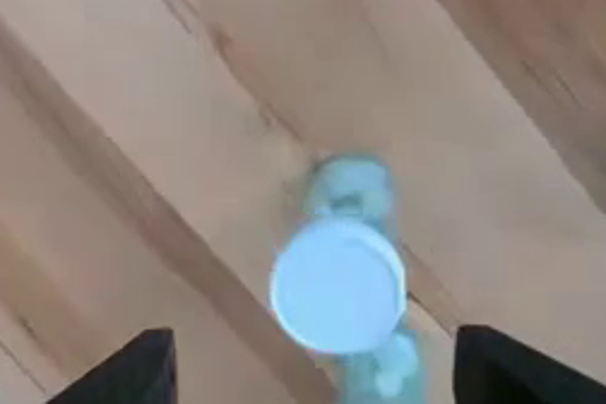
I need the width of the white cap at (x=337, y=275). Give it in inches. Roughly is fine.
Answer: 1
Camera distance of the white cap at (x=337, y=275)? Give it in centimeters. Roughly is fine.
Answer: 15
